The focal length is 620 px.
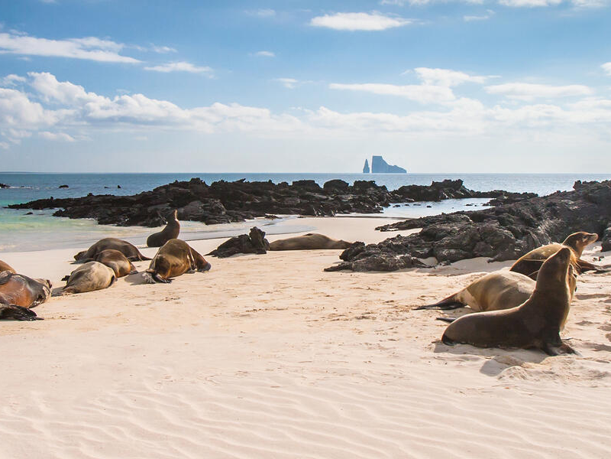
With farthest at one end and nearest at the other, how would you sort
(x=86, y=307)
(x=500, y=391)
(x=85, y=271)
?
1. (x=85, y=271)
2. (x=86, y=307)
3. (x=500, y=391)

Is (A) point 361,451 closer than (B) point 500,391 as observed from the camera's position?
Yes

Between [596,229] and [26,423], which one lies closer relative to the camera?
[26,423]

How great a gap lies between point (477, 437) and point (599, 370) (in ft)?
6.03

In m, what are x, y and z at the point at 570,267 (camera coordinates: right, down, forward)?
(3.52, 0.50, 8.06)

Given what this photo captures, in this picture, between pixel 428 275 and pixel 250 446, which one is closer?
pixel 250 446

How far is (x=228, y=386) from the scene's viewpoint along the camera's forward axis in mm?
4425

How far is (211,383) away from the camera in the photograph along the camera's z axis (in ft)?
14.8

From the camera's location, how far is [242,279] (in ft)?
34.8

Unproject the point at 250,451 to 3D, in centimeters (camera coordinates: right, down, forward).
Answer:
(-29, 118, 332)

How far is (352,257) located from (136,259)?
191 inches

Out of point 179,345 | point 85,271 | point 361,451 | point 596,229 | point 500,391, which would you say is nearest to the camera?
point 361,451

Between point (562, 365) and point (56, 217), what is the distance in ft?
97.6

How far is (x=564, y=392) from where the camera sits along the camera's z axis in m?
4.22

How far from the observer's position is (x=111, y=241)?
13890 mm

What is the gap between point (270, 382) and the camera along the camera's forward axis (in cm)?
451

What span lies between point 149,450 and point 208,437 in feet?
1.09

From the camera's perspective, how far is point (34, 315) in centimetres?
740

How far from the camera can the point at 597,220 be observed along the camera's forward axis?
49.6 feet

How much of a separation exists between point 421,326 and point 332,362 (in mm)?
1669

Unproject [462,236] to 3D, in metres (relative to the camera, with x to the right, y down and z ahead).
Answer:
(3.00, 0.12, 11.69)

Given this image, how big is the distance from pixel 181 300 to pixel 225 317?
162 centimetres

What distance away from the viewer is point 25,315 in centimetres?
736
